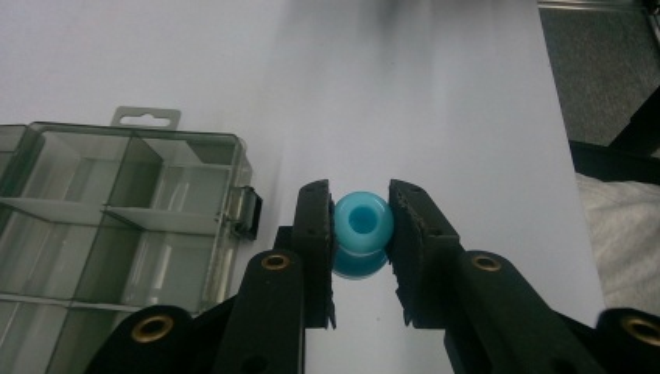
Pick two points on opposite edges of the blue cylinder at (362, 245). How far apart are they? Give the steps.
Physical size ~ 2.5 cm
Endpoints: (362, 278), (364, 192)
Size in the image = sqrt((364 - 362)**2 + (278 - 192)**2) = 86 px
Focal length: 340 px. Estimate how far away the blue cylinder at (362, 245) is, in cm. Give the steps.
Depth = focal length * physical size / size in the image = 340 * 2.5 / 86 = 9.9 cm
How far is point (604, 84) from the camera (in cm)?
104.8
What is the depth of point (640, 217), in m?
0.29
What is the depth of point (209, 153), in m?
0.21
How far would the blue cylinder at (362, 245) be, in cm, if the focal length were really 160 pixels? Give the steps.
Depth = focal length * physical size / size in the image = 160 * 2.5 / 86 = 4.7 cm
